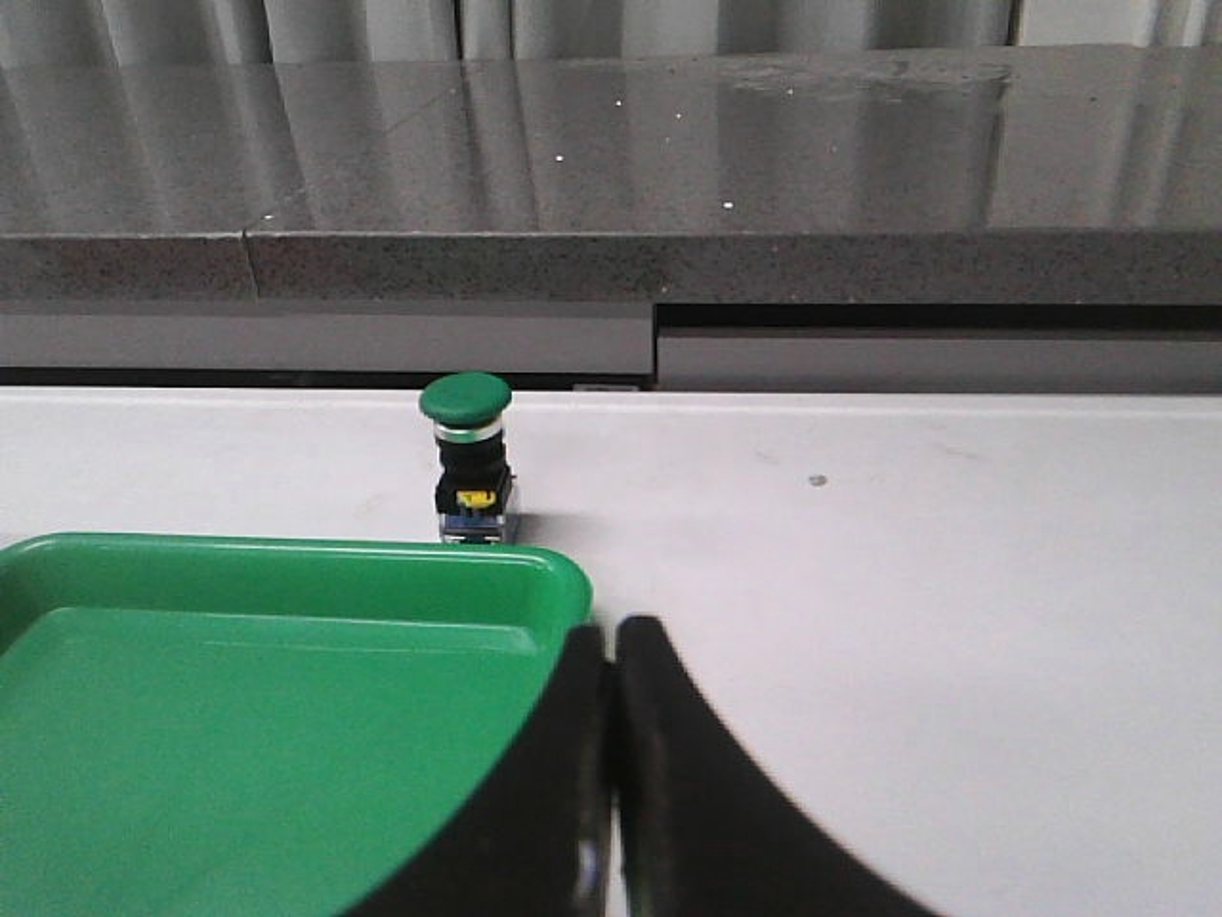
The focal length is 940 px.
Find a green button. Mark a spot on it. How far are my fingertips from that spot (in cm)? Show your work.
Where the fingertips would meet: at (629, 694), depth ≈ 11.7 cm
Green button: at (464, 400), depth ≈ 38.6 cm
Forward = object depth - fingertip depth = 38.6 - 11.7 = 26.9 cm
Right of the fingertips ≈ -6.1 cm
Down from the fingertips ≈ -4.7 cm
Straight-line distance = √(forward² + right² + down²) = √(26.9² + (-6.1)² + (-4.7)²) = 28.0 cm
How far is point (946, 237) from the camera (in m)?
0.48
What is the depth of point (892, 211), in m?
0.51
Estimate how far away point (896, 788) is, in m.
0.31
